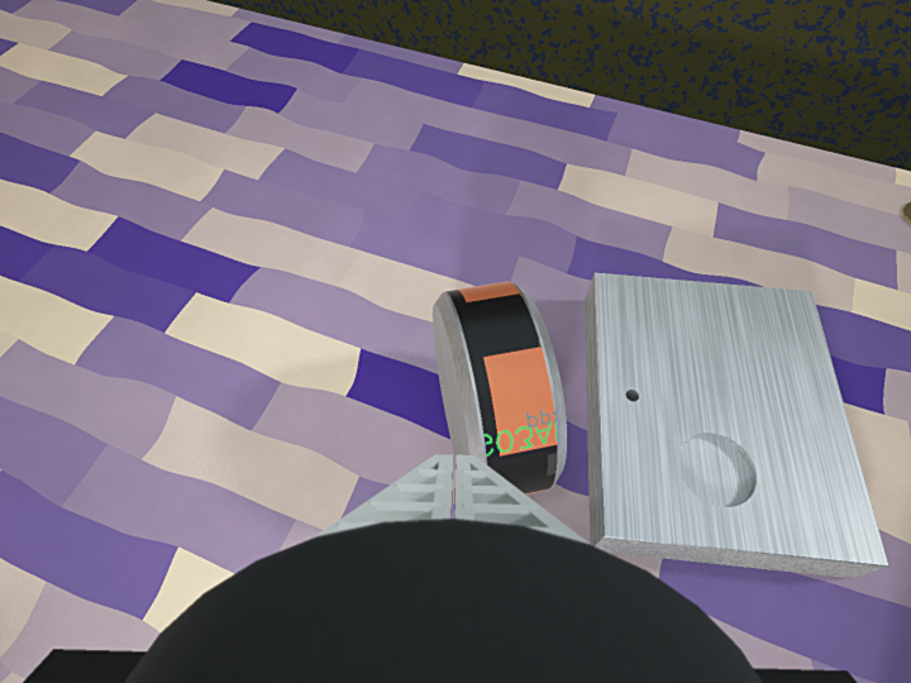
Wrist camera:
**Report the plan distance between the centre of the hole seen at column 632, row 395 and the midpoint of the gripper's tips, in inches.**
4.2

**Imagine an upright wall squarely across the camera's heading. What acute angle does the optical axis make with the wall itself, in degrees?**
32

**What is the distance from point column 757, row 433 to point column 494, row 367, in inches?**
5.1

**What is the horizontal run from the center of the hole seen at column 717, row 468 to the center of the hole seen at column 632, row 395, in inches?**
1.7

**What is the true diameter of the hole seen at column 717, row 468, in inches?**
1.2

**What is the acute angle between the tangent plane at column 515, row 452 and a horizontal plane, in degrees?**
57

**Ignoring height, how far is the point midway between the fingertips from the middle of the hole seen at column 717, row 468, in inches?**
4.5

